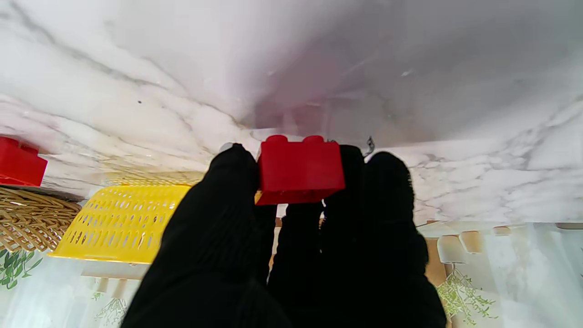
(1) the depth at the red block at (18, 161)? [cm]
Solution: About 15.1 centimetres.
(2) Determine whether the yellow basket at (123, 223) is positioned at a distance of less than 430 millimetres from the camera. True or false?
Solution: True
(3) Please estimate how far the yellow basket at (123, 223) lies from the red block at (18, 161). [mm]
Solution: About 78 millimetres, straight-line.
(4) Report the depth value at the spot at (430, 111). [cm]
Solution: Its depth is about 9.9 centimetres.
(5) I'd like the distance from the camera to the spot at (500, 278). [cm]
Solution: Approximately 64.4 centimetres.
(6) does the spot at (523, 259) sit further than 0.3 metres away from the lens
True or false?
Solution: True
